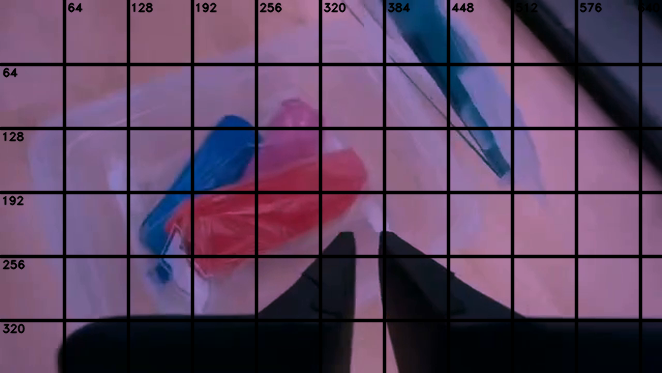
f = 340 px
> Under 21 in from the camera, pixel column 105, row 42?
Yes.
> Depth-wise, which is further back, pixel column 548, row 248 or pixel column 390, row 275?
Pixel column 548, row 248.
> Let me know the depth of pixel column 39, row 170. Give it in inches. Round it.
10 in.
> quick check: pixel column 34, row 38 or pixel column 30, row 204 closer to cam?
Pixel column 30, row 204.
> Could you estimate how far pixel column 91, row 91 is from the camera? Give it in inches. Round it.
11 in.
